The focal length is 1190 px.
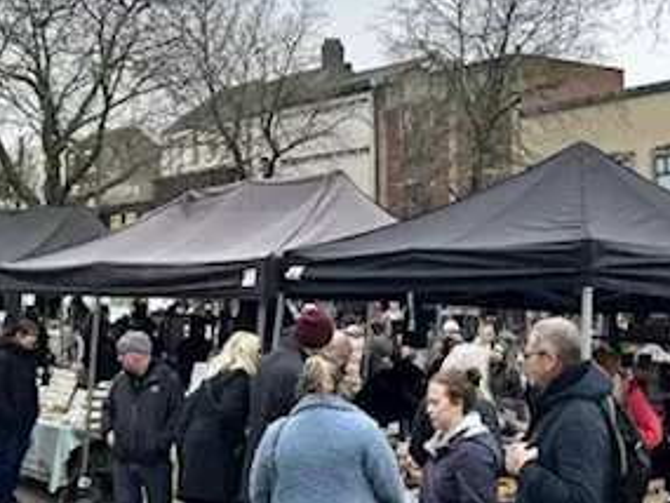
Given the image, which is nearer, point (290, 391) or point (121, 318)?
point (290, 391)

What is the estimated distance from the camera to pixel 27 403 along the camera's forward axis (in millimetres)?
10970

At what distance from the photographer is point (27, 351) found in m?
11.1

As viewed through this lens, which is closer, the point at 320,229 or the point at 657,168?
the point at 320,229

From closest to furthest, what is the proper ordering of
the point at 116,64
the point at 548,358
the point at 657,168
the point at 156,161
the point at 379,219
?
the point at 548,358
the point at 379,219
the point at 116,64
the point at 156,161
the point at 657,168

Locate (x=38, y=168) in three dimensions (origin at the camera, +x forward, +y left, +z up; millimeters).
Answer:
(36078, 8583, 2491)

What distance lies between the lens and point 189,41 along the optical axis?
2651 cm

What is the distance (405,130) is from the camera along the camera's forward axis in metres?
37.1

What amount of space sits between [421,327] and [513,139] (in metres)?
20.4

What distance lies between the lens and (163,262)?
974cm

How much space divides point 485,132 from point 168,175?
613 inches

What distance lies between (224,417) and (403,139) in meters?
30.2

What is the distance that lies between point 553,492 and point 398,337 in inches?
437

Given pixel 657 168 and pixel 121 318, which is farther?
pixel 657 168

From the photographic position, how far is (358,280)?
744 centimetres

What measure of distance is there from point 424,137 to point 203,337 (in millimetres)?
19555

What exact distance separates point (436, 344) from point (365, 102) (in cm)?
3250

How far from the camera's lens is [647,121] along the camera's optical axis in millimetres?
36323

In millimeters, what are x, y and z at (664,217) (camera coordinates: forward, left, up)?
(6993, -1978, 200)

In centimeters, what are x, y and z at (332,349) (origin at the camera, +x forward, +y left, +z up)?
(666, 1, -53)

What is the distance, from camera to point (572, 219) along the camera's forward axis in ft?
21.8

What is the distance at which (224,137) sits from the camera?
102 feet

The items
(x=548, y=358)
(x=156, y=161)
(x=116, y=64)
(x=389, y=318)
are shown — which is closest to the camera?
(x=548, y=358)
